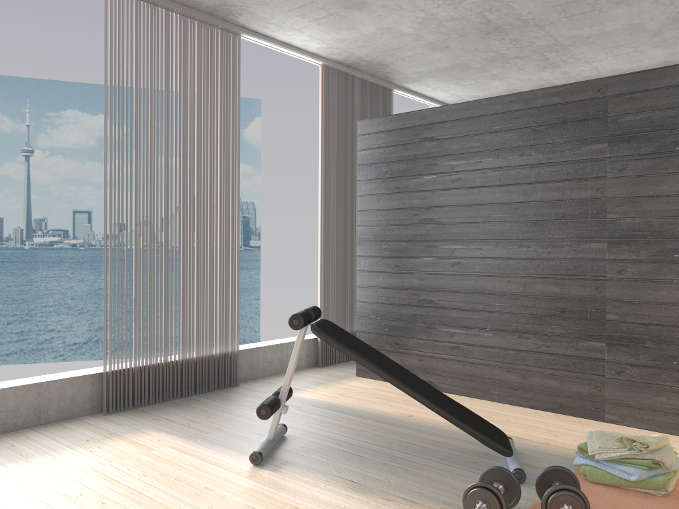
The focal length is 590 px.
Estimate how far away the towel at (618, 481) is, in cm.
275.6
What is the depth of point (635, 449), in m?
2.714
